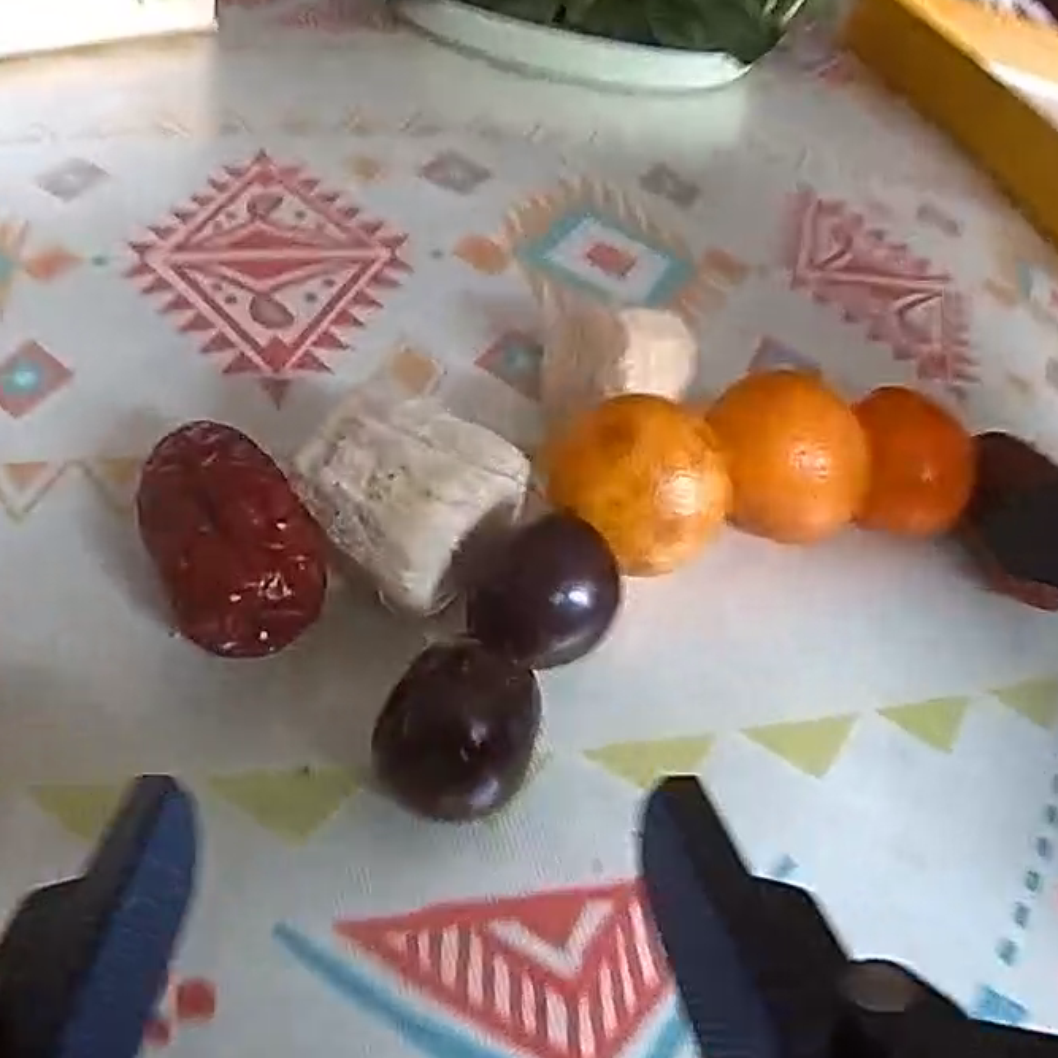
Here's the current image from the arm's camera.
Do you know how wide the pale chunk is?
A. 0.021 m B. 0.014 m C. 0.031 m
C
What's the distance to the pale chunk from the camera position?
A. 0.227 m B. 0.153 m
B
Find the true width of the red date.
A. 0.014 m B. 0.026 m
B
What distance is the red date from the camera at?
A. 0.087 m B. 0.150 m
B
